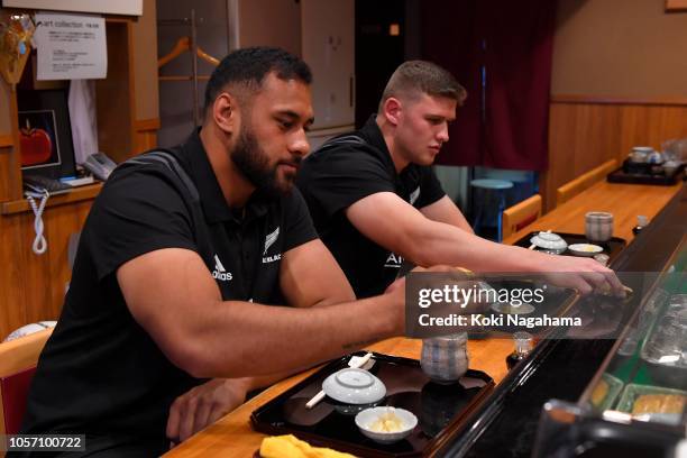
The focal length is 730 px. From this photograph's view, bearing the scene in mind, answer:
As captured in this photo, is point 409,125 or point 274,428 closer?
point 274,428

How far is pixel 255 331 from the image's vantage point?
1377mm

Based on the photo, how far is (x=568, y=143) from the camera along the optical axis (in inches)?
235

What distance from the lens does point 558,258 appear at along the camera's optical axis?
1.64 metres

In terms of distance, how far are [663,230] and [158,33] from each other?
154 inches

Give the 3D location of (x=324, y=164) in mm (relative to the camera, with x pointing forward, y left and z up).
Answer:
(2486, 63, 221)

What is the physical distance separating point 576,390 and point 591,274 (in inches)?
16.7

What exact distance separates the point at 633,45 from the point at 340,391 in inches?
199

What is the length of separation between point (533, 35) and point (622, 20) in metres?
0.67

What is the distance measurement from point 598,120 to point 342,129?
207 cm

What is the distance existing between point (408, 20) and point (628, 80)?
187 centimetres

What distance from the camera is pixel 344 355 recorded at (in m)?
1.61

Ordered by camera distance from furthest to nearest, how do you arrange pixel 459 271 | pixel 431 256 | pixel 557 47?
pixel 557 47 > pixel 431 256 > pixel 459 271

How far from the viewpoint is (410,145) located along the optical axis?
8.61ft

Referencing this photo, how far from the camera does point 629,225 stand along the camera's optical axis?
3.34 metres

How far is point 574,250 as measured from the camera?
2.70 metres

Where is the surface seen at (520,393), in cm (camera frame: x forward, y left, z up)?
(104, -25, -23)

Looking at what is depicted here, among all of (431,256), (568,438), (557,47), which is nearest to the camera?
(568,438)

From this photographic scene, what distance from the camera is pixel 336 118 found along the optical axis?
5461 millimetres

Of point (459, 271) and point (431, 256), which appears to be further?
point (431, 256)

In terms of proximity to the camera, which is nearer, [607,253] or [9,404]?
[9,404]

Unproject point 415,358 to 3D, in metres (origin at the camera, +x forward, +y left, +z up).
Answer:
(1.70, -0.17, -0.30)

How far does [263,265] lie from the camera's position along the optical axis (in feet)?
6.04
